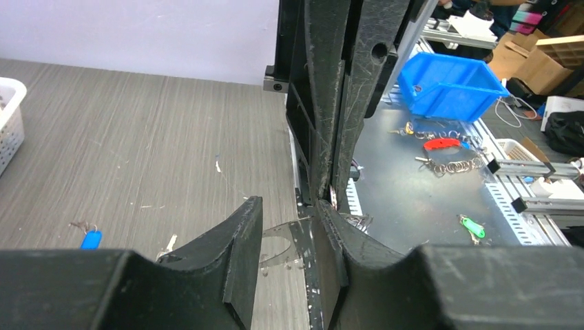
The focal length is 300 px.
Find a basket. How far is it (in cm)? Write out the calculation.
Pixel: (13, 89)
Edges: (13, 79), (13, 156)
Span in pixels = 156 - 79 = 77 px
True span ≈ 13.1 cm
Distance = focal length × true span / span in pixels = 300 × 13.1 / 77 = 51.0 cm
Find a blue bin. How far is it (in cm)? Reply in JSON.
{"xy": [451, 87], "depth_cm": 74.6}
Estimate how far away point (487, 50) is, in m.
1.281
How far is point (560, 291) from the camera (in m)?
0.032
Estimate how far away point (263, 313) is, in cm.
43.7
